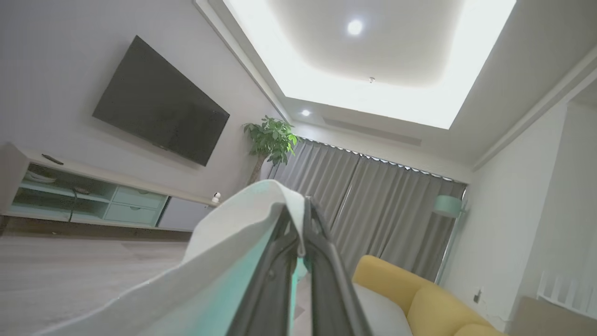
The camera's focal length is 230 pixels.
(1) In this image, is the wall tv @ (158, 116) narrower than 1.5 feet? Answer yes or no.
Solution: No
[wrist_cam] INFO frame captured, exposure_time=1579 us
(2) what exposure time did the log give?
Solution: The log gives an exposure time of 1579 us.
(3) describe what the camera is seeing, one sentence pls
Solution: A tilted, low view of a living room with a wall-mounted TV, a low cabinet, a leafy plant, grey curtains and a yellow sofa, with dark gripper fingers and a white and mint cloth up close.
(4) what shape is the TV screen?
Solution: It's rectangular.
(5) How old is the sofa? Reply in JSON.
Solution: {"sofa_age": null, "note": "can't tell from a photo"}
